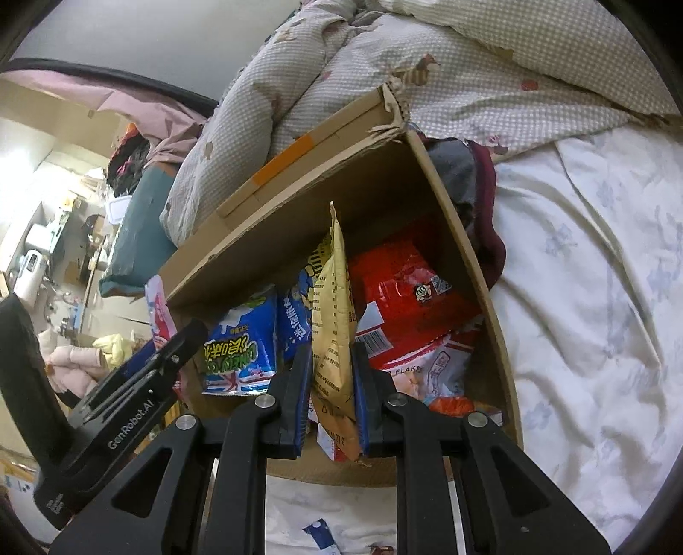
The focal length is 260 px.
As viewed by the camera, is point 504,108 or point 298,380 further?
point 504,108

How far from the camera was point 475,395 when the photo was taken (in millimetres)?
168

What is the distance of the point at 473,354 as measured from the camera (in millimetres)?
176

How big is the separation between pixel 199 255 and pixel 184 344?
201 mm

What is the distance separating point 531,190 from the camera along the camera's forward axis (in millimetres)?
171

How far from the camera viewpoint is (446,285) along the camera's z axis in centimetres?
14.4

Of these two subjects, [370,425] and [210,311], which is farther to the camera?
[210,311]

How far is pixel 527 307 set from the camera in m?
0.166

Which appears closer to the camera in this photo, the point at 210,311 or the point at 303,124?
the point at 210,311

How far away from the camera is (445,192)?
102 mm

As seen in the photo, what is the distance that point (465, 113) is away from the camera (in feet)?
0.756

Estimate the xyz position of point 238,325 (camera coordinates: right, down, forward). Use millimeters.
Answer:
(-85, 39, 231)

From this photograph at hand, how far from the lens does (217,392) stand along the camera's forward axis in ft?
0.764

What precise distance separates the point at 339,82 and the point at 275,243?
0.298m

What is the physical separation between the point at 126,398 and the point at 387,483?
154mm

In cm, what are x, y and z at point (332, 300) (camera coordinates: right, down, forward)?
(0.1, 0.7, 11.7)

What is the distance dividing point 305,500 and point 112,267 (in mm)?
583
